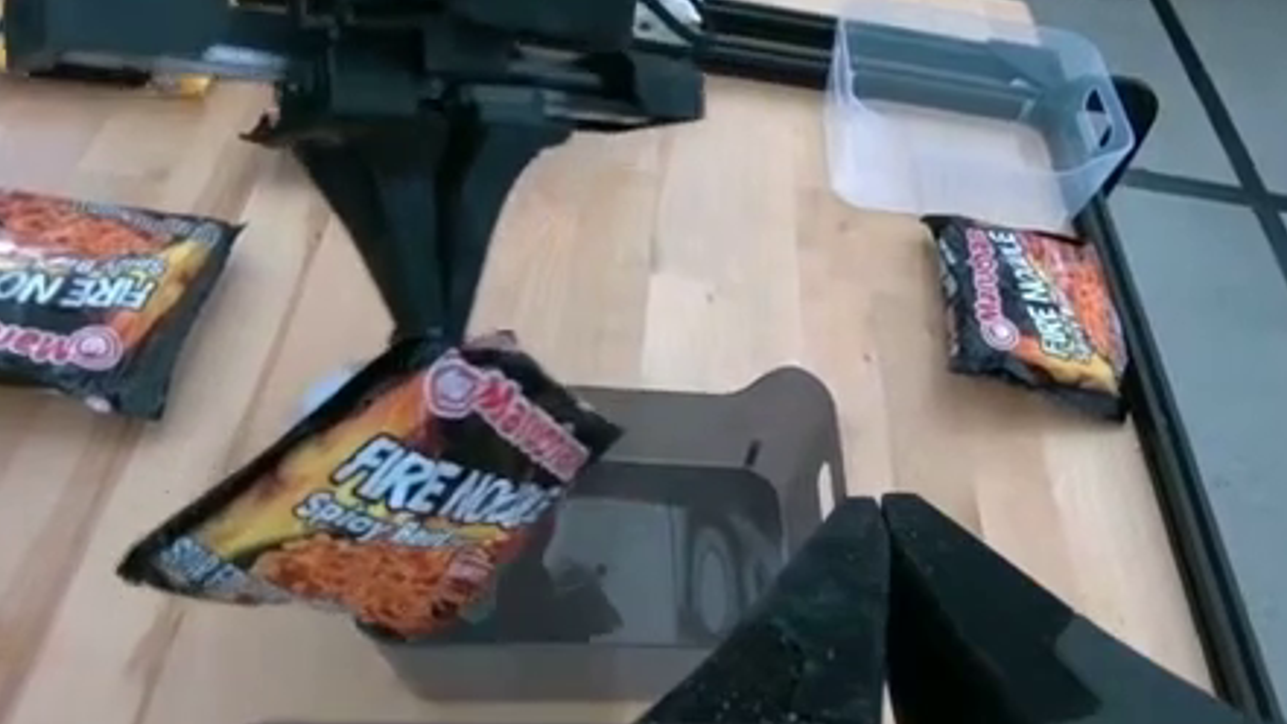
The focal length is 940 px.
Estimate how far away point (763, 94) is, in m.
0.705
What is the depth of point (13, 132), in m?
0.535
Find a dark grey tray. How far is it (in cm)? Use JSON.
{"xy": [690, 515], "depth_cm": 47.7}
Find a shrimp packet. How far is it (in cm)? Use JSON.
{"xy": [372, 524], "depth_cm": 25.1}
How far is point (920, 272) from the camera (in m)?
0.621
